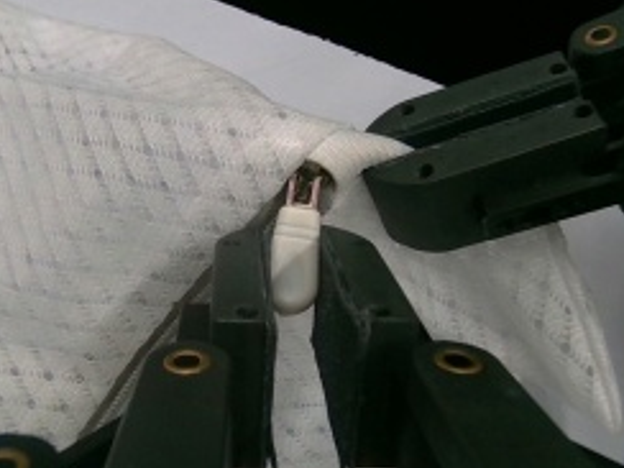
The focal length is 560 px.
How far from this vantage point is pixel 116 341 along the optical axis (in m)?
0.129

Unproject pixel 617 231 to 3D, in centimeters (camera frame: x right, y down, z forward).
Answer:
(10.4, -0.1, 20.9)

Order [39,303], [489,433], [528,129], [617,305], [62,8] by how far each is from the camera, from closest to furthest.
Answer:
[489,433] → [528,129] → [39,303] → [617,305] → [62,8]

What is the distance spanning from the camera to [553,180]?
108mm

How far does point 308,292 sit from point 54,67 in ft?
0.505

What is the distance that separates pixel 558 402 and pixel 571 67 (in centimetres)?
8.3

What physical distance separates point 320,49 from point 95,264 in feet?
0.508

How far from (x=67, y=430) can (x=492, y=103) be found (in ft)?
0.373

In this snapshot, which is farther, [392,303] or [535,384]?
[535,384]

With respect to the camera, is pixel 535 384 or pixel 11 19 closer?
pixel 535 384

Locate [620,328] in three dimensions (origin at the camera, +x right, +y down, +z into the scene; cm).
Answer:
(9.1, 2.9, 18.0)

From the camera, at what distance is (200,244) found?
4.56 inches

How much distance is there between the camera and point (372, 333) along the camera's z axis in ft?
0.235

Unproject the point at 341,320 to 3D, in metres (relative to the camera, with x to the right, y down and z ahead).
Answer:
(0.004, 0.012, 0.081)

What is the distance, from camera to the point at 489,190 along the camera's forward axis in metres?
0.107

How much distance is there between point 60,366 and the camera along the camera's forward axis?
129 mm

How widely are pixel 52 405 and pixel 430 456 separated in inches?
3.73

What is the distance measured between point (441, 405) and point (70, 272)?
0.105 metres

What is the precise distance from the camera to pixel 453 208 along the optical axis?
0.366 feet

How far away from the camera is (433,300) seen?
0.133 metres

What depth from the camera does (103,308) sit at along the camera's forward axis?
0.132 m

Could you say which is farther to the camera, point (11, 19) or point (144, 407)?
point (11, 19)

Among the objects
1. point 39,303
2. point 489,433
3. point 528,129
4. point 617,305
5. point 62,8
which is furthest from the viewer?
point 62,8
